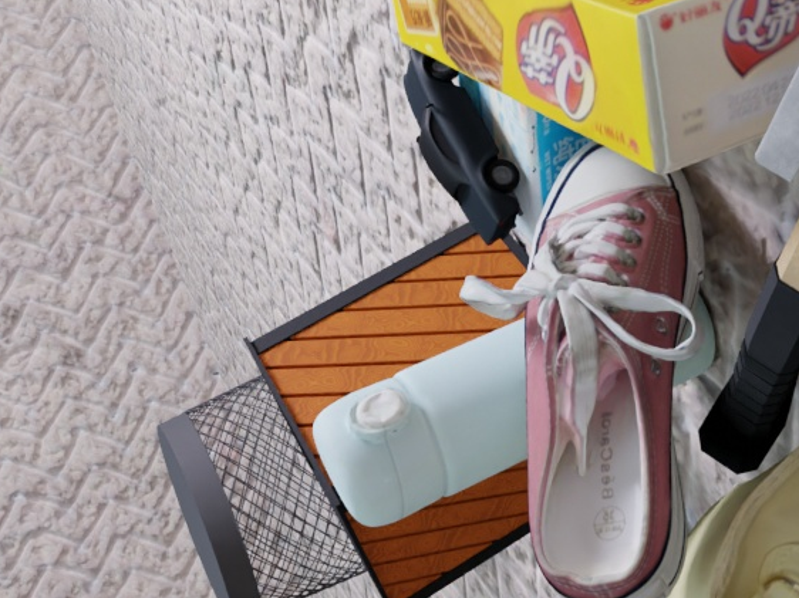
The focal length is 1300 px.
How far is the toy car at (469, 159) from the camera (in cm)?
69.4
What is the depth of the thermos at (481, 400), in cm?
66.0
